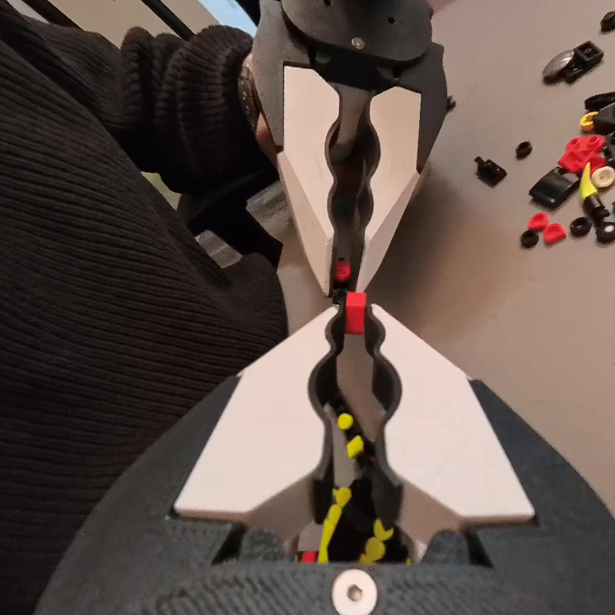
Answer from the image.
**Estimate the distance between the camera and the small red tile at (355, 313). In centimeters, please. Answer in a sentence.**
Relative to the camera, the small red tile at (355, 313) sits at a depth of 14.3 cm.

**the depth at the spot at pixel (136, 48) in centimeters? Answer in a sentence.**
Looking through the camera, the spot at pixel (136, 48) is about 37.9 cm away.

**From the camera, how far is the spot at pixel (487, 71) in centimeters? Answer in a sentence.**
Along the camera's viewing axis, the spot at pixel (487, 71) is 24.0 cm out.

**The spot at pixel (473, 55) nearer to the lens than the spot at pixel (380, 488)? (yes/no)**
No

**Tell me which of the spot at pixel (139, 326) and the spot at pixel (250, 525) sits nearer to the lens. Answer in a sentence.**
Of the spot at pixel (139, 326) and the spot at pixel (250, 525), the shallower in depth is the spot at pixel (250, 525).

